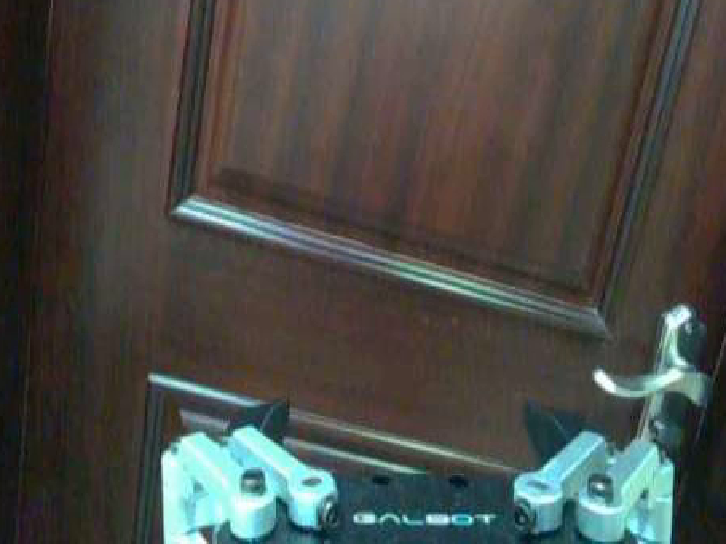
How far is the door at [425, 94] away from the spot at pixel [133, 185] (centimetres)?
29.9 centimetres
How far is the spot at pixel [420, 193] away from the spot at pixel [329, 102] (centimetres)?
11.4 centimetres
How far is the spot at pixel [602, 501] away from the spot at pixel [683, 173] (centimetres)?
48.4 centimetres
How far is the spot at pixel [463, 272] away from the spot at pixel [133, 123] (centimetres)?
34.9 centimetres
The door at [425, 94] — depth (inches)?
20.1 inches
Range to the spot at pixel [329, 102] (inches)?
20.2 inches
